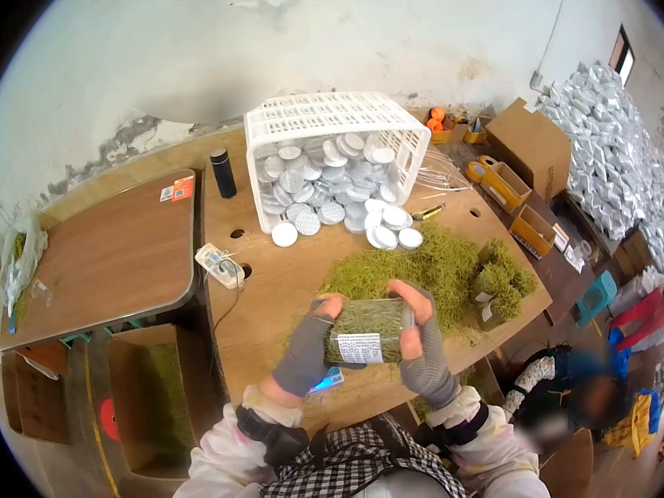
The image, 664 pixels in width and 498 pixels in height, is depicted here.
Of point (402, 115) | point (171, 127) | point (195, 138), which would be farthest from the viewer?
point (195, 138)

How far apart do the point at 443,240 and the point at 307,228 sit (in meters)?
0.457

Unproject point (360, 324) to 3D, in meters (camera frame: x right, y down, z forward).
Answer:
(0.033, 0.088, 0.289)

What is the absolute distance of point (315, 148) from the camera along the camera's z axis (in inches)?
34.24

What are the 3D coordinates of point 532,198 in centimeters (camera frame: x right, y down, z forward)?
(116.8, -30.7, 113.7)

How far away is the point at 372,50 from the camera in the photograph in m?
0.953

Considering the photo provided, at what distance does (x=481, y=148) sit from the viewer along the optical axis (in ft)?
4.690

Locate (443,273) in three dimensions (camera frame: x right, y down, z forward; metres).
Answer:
(0.337, 0.074, 0.720)

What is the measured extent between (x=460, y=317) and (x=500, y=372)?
1.008 meters

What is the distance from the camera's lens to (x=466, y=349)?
65.0 centimetres

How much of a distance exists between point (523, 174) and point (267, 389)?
172.8cm

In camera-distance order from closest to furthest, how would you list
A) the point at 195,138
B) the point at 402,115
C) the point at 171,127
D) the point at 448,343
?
1. the point at 448,343
2. the point at 402,115
3. the point at 171,127
4. the point at 195,138

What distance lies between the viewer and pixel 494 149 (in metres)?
1.366

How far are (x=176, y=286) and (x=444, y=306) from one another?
33.30 inches

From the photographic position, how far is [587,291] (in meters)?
1.335

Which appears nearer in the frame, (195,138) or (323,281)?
(323,281)

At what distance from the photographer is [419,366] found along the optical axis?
24.8 centimetres

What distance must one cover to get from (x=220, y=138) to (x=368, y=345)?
114.2 centimetres

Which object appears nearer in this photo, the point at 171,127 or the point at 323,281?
the point at 323,281

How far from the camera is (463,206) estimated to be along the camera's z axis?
39.34 inches

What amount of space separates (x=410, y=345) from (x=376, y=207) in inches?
27.04

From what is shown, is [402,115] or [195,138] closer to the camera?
[402,115]

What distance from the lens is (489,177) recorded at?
1.088 meters
